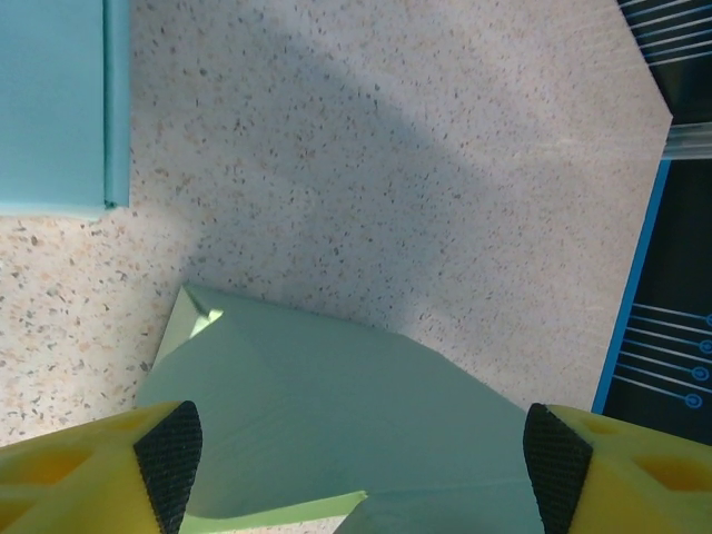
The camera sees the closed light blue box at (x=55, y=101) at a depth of 13.7 centimeters.
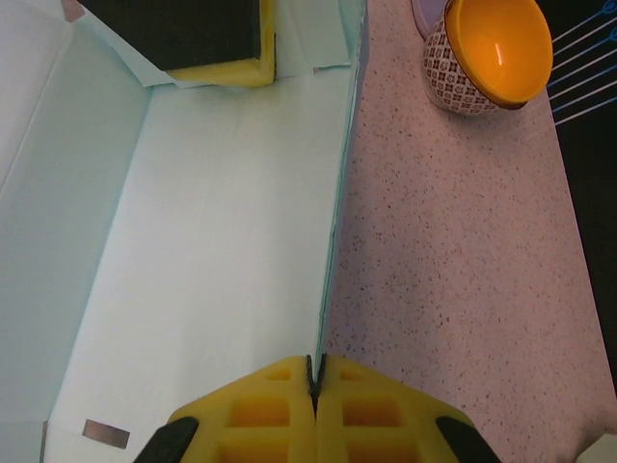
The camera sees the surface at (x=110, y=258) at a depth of 13.7 centimeters.
